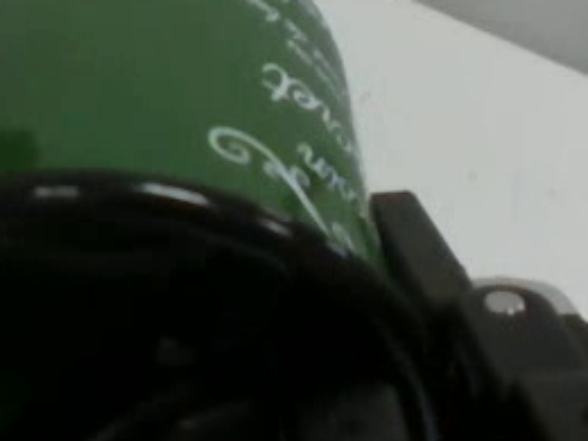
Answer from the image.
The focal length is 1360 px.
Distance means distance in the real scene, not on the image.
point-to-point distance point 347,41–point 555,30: 570 millimetres.
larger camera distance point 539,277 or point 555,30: Point 555,30.
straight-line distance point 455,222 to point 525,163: 45 millimetres.
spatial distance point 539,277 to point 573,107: 91 millimetres.
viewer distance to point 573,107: 570 millimetres.
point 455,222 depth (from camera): 521 millimetres.
